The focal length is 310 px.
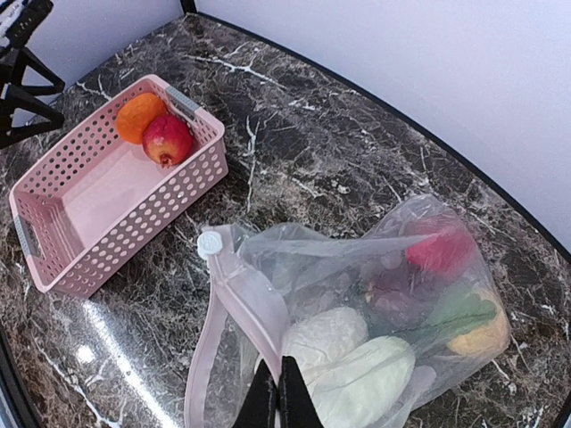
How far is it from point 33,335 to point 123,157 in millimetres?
313

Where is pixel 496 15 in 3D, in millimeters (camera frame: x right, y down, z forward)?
(257, -233, 241)

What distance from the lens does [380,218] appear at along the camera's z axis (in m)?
0.37

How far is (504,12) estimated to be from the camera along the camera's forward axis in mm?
230

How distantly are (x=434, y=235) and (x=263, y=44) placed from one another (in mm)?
489

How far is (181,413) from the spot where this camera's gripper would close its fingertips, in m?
0.27

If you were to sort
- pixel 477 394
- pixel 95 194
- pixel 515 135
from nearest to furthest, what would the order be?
pixel 477 394 → pixel 515 135 → pixel 95 194

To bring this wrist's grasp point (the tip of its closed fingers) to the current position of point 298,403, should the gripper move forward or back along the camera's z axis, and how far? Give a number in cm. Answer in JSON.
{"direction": "back", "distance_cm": 2.7}

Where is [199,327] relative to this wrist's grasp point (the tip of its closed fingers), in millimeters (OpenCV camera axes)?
(-89, 77, 231)

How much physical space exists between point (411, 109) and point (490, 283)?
0.975ft

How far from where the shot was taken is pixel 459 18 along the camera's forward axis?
0.28 metres

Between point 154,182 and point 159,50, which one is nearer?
point 154,182

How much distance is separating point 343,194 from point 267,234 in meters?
0.11

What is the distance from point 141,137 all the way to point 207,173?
0.14 meters

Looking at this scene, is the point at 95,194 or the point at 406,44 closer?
the point at 406,44

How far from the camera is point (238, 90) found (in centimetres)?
49.7

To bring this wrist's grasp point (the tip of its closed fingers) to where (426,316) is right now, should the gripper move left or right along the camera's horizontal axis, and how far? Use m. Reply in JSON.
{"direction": "right", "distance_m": 0.167}

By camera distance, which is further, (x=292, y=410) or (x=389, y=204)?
(x=389, y=204)

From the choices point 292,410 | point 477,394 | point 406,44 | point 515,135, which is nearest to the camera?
point 292,410

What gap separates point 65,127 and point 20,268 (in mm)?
301

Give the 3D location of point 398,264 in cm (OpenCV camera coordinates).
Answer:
(14.1, 5.8, 33.6)

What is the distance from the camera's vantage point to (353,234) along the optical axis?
363 millimetres

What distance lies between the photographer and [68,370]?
30.0 centimetres

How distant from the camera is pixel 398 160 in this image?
40.8cm

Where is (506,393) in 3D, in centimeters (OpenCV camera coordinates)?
(27.6, 21.6, 25.2)

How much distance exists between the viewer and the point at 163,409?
281 millimetres

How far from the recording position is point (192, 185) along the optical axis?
1.199 ft
